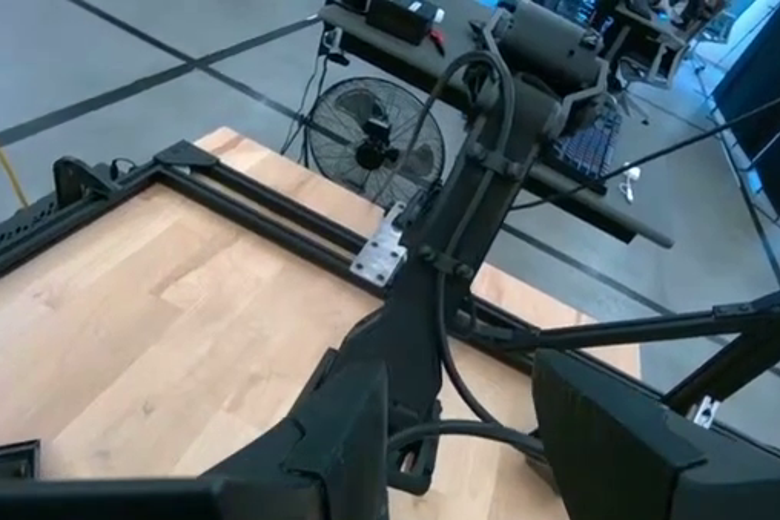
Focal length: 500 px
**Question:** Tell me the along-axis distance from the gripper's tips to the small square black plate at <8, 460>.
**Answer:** 21 cm.

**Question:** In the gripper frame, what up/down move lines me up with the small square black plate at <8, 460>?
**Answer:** Down: 20 cm.

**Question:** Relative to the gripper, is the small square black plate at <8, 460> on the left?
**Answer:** Yes.

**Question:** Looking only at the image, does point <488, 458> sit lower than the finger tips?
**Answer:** Yes.

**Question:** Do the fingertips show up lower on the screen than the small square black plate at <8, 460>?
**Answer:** No.

